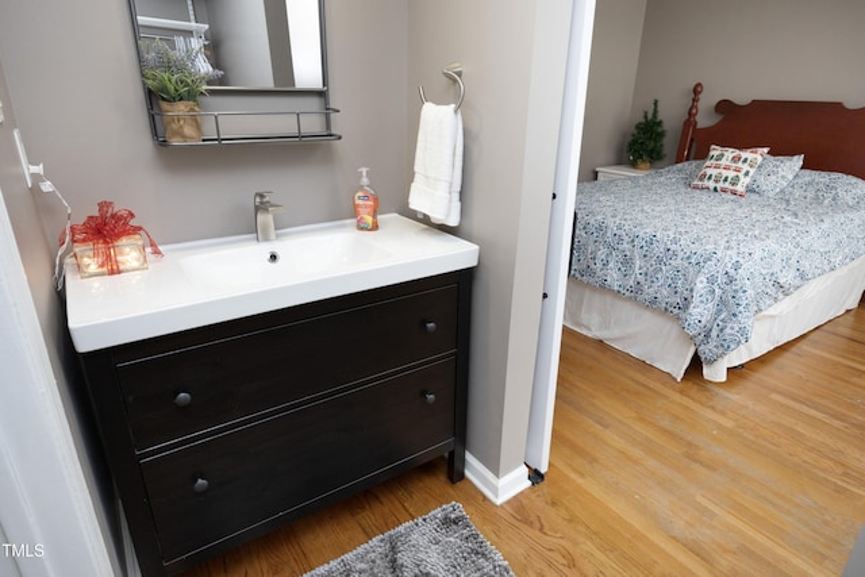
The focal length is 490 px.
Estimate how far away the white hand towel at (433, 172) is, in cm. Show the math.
Edges: (439, 104), (433, 223)
Real span ~ 34.9 cm
Span in the image = sqrt((439 - 433)**2 + (223 - 104)**2) = 119 px
Distance = focal length * real span / span in the image = 490 * 34.9 / 119 = 143.7 cm
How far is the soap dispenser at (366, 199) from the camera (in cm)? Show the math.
Edges: (366, 167), (366, 230)
Real span ~ 20.8 cm
Span in the image = 230 - 167 = 63 px
Distance = focal length * real span / span in the image = 490 * 20.8 / 63 = 161.8 cm
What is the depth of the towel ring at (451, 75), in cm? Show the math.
Edges: (417, 87), (465, 87)
Real span ~ 13.6 cm
Span in the image = 465 - 417 = 48 px
Distance = focal length * real span / span in the image = 490 * 13.6 / 48 = 138.8 cm
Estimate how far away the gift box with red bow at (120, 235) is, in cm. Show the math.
Edges: (72, 250), (161, 250)
Real span ~ 21.9 cm
Span in the image = 161 - 72 = 89 px
Distance = focal length * real span / span in the image = 490 * 21.9 / 89 = 120.6 cm
